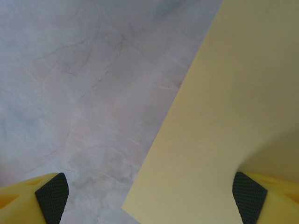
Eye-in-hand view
Query: I'm trying to aim at the paper at pixel 224,121 — tell me the sideways and up/down shift. (Unit: m) A rough figure will do. Reply in plain English.
Result: The offset is 0.03 m to the right and 0.03 m up.
Query: How far does the camera sit from the paper at pixel 224,121? (Unit: m) A rough figure will do. Reply in plain English.
Result: Somewhere near 0.08 m.
